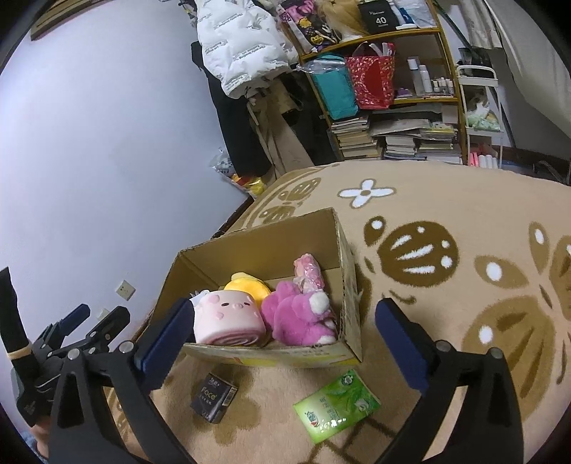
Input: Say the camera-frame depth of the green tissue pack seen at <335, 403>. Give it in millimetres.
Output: 165
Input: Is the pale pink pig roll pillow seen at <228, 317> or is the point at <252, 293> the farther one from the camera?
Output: point at <252, 293>
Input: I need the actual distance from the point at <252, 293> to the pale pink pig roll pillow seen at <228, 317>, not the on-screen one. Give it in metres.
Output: 0.084
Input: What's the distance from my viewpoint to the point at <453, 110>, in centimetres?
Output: 66.1
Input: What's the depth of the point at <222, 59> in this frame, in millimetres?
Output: 628
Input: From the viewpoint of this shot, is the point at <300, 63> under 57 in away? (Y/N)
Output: Y
